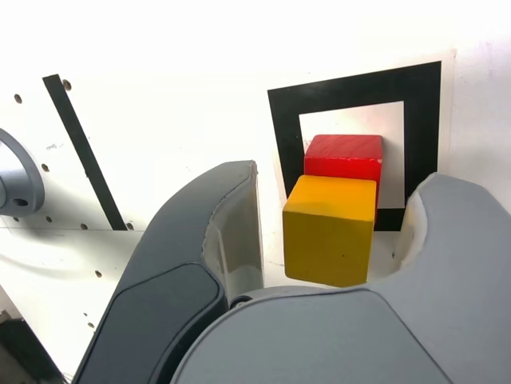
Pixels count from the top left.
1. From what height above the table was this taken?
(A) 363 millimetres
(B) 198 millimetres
(B)
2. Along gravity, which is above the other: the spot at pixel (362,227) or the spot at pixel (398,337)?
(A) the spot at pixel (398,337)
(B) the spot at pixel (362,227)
(A)
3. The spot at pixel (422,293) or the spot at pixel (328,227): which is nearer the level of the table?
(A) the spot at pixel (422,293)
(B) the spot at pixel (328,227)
(B)
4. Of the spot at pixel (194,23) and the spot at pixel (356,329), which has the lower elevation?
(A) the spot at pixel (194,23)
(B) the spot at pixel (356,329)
(A)
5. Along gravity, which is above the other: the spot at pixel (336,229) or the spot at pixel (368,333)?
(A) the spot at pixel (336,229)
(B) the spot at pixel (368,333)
(B)
